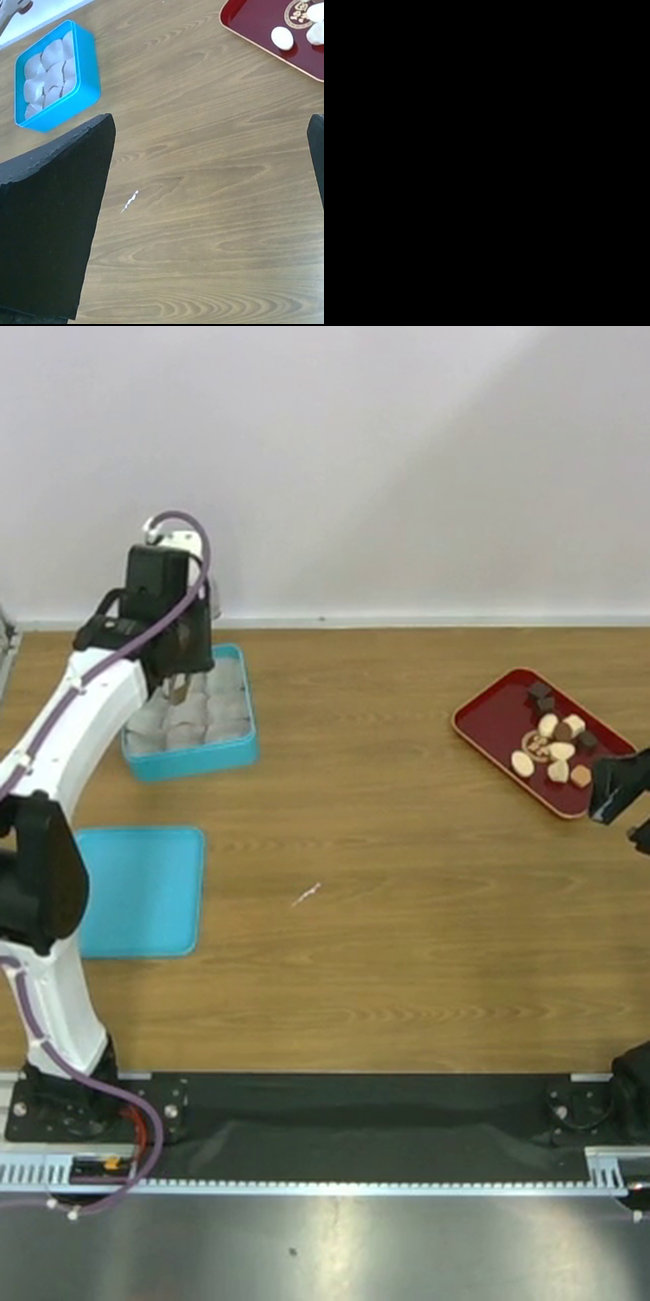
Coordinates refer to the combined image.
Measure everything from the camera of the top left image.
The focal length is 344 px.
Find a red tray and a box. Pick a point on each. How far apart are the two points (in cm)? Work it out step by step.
Red tray: at (257, 21), depth ~ 50.1 cm
Box: at (91, 73), depth ~ 60.8 cm
Offset in the image plane ~ 28.7 cm
Depth offset = 60.8 - 50.1 = 10.7 cm
Total distance = sqrt(offset in the image plane**2 + depth offset**2) = sqrt(28.7**2 + 10.7**2) = 30.6 cm
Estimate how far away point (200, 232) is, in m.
0.437
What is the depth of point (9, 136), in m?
0.719
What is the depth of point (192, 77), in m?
0.522
